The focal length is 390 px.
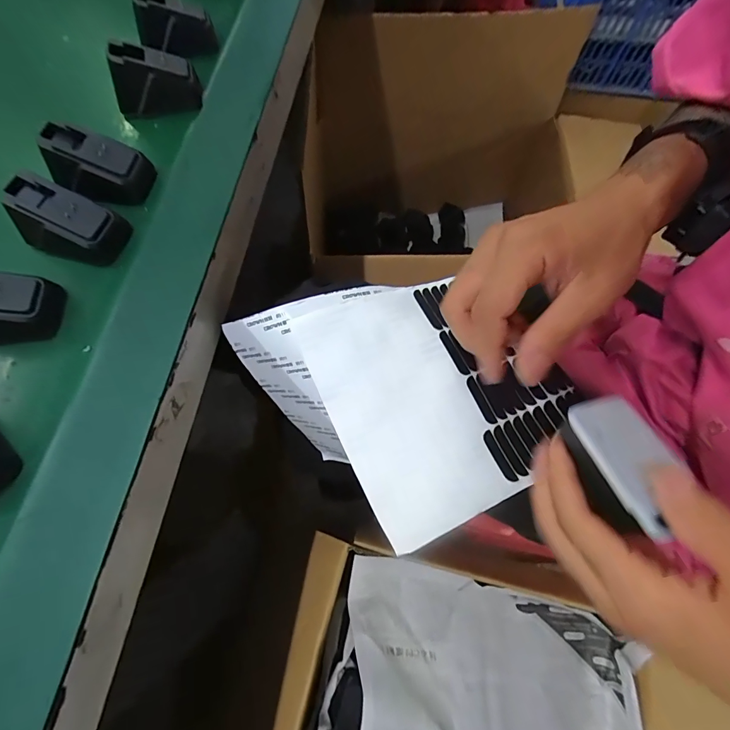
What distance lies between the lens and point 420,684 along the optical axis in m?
0.460

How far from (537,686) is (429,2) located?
4.902ft

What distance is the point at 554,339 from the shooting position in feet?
0.696

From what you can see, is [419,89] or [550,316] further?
[419,89]

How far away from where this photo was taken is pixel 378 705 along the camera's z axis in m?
0.417

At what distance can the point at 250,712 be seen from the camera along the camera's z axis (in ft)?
1.948

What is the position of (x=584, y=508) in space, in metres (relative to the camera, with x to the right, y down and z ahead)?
(0.110, 0.072, 0.193)

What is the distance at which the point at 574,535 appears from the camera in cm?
19.1

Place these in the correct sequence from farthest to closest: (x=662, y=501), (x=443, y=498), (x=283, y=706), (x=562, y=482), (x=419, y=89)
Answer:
(x=419, y=89), (x=283, y=706), (x=443, y=498), (x=562, y=482), (x=662, y=501)

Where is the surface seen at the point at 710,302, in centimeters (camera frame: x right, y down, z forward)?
(23.4, -4.2, 26.6)

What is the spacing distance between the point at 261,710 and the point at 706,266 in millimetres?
802

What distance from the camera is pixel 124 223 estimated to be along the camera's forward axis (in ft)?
0.956

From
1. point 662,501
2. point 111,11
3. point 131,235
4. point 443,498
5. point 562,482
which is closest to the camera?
point 662,501

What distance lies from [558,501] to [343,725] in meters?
0.466

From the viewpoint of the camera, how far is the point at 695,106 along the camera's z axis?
27.9 centimetres

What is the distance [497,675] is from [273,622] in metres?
0.394

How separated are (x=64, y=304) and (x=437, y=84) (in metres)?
1.014

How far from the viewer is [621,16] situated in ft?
2.338

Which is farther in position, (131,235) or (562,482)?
(131,235)

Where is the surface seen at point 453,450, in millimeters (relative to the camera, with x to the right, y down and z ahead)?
(59, 58, 259)

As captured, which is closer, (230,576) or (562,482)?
(562,482)

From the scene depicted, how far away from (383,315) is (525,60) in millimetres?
1170

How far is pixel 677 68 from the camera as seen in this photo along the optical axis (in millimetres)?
280
